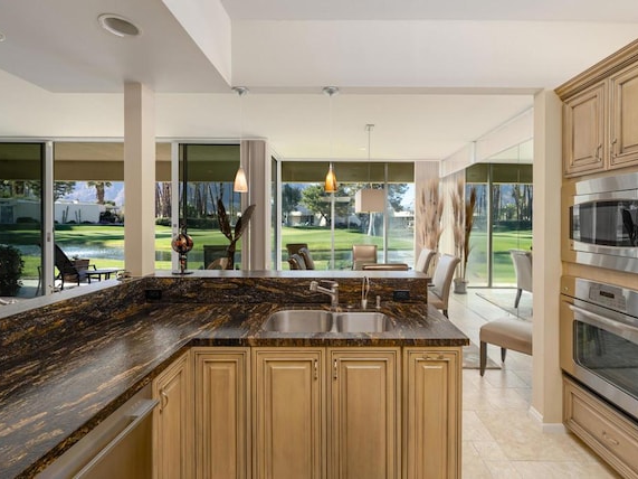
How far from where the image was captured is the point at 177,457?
1.61m

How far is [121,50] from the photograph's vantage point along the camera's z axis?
2010 millimetres

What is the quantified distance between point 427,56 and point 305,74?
826 millimetres

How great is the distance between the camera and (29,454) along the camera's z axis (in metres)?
0.88

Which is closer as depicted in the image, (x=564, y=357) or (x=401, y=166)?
(x=564, y=357)

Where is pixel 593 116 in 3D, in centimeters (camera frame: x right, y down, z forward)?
(160, -71, 204)

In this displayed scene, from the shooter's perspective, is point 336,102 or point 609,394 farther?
point 336,102

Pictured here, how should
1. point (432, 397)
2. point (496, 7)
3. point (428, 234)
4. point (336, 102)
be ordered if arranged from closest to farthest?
point (432, 397)
point (496, 7)
point (336, 102)
point (428, 234)

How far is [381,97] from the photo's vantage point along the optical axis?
380 cm

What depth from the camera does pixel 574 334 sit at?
220cm

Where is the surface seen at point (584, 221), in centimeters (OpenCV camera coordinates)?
(159, -11, 209)

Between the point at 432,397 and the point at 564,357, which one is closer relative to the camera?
the point at 432,397

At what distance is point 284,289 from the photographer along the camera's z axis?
2450mm

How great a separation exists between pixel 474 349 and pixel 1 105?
6142 mm

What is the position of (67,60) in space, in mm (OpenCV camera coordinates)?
(-1483, -1053, 2162)

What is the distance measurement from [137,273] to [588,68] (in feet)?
10.6

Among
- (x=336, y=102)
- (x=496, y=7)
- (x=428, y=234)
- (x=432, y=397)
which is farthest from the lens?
(x=428, y=234)

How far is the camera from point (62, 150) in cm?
613

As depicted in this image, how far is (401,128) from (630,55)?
11.2 ft

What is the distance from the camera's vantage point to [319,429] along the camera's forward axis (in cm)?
170

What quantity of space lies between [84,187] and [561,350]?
7024 mm

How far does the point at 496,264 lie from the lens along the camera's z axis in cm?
590

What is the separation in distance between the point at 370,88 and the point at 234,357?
191 cm
